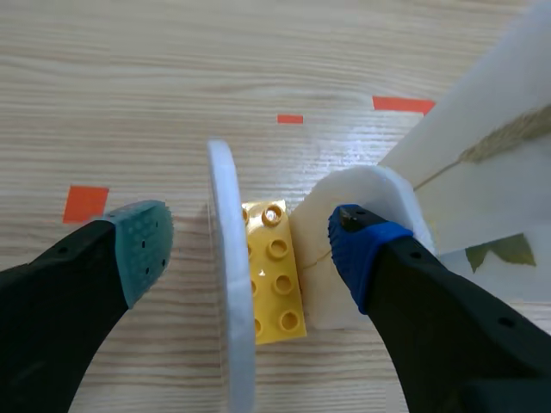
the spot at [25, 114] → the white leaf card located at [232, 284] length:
17.3 centimeters.
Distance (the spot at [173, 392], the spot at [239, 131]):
13.7 centimeters.
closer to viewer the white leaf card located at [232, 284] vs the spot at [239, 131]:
The white leaf card located at [232, 284].
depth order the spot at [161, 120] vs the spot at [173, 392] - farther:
The spot at [161, 120].
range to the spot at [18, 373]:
6.6 centimeters.
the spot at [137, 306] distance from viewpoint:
15.9 centimeters.
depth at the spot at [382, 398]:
16.2 centimeters.
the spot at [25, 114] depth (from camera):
17.8 centimeters.
